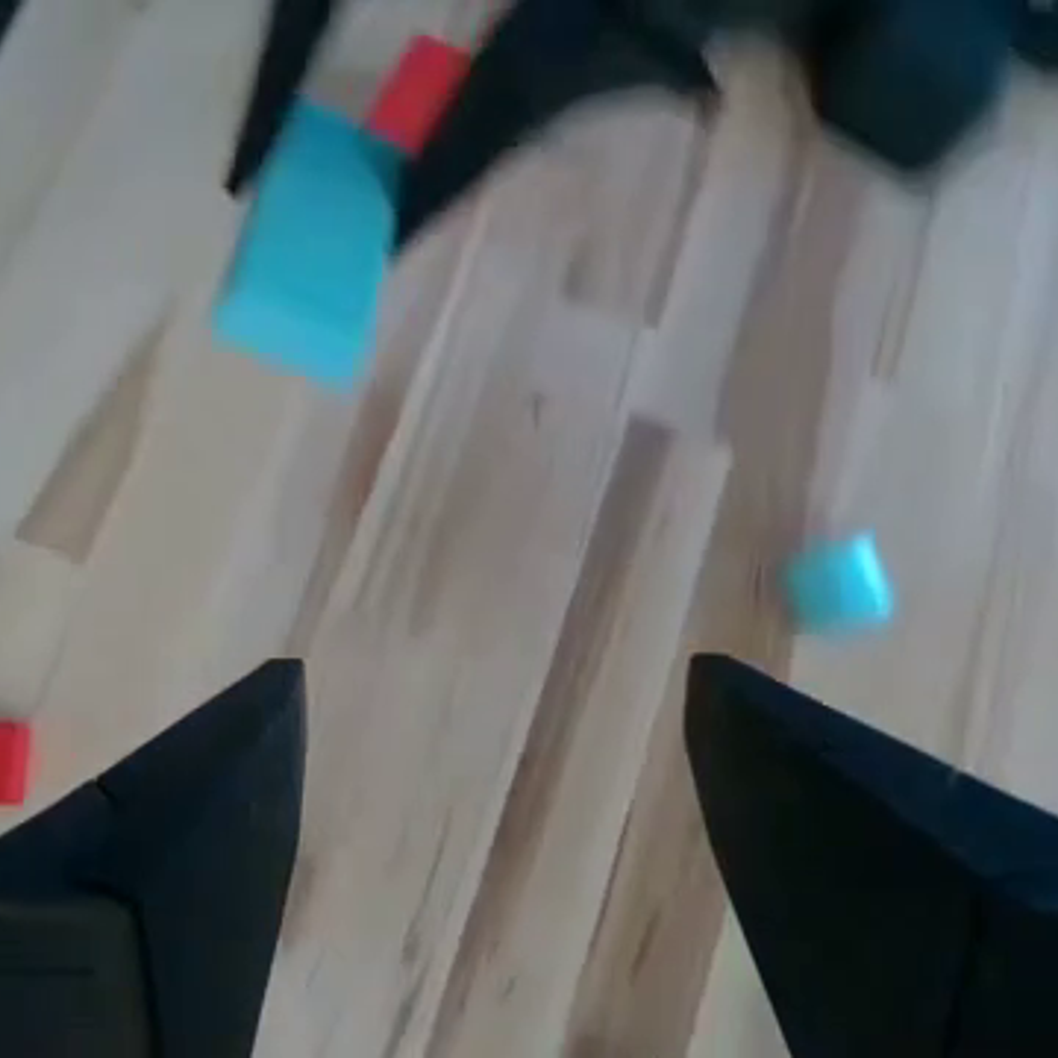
the small teal cube breadth: 0.037 metres
